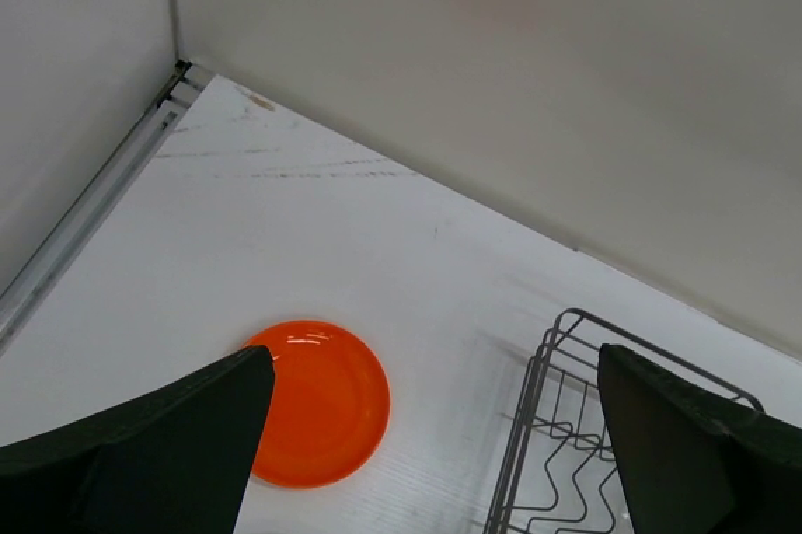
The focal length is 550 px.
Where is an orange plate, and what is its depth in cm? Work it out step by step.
Pixel: (328, 415)
Endpoints: (316, 322), (323, 484)
Size in the image = √((323 − 316)² + (484 − 322)²) = 162 px
Physical size ≈ 15.0 cm
Depth = focal length × physical size / size in the image = 550 × 15.0 / 162 = 50.9 cm
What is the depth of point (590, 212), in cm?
64.3
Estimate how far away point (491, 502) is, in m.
0.532
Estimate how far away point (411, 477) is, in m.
0.515
